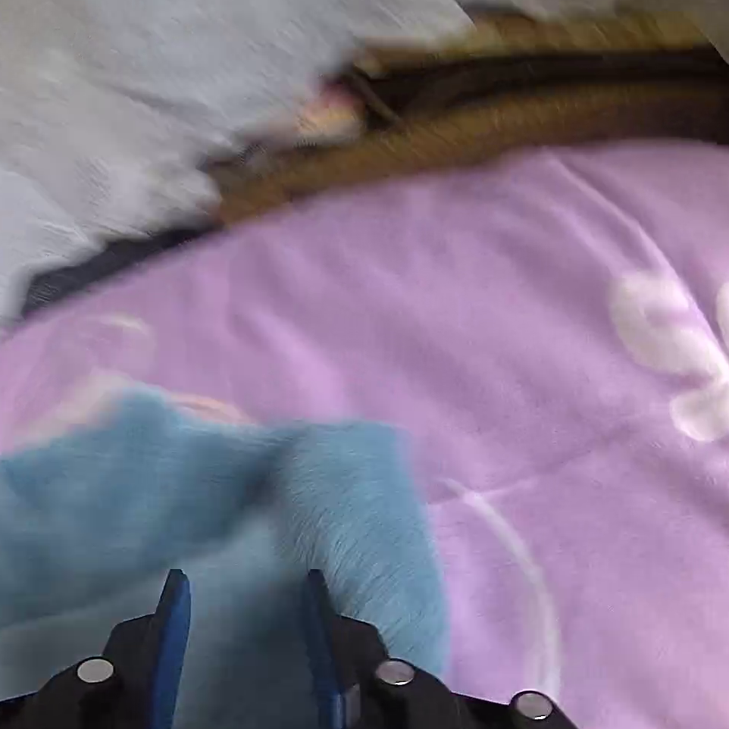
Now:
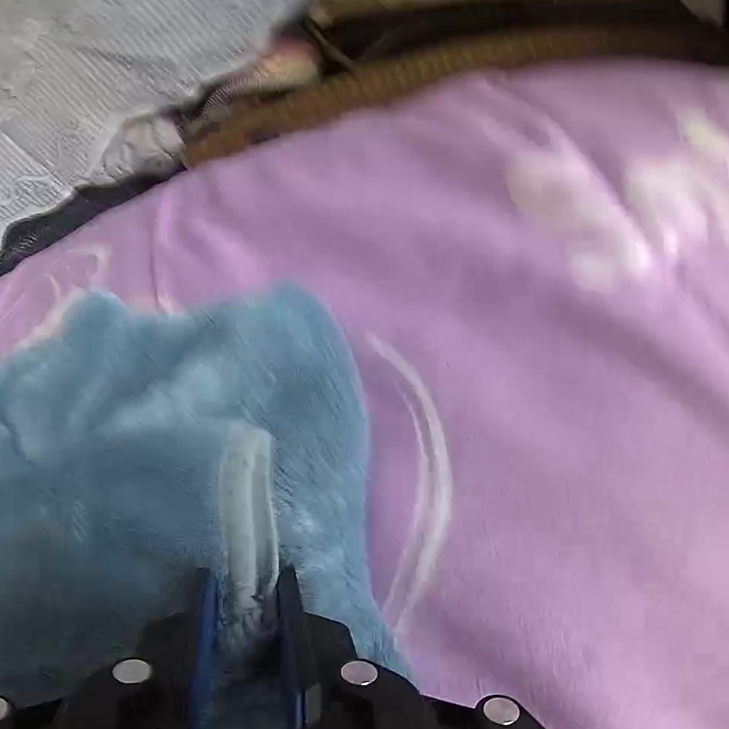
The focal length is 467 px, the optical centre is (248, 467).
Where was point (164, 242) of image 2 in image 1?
[219, 330]
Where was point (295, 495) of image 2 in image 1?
hidden
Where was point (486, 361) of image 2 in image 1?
[593, 528]
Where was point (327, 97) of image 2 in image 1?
[373, 156]
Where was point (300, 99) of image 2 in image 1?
[344, 157]
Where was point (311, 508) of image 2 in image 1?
hidden
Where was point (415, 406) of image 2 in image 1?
[524, 579]
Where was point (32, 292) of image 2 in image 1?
[61, 360]
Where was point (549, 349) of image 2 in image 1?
[652, 517]
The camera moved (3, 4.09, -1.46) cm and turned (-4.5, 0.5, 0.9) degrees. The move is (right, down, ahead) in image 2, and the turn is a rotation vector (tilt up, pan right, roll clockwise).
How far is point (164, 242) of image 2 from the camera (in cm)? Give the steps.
In image 1: (219, 330)
Lens distortion: too large to triangulate
Depth by eye ≈ 25.3 cm
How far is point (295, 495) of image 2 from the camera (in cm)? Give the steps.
In image 1: hidden, so can't triangulate
Depth by eye ≈ 11.7 cm
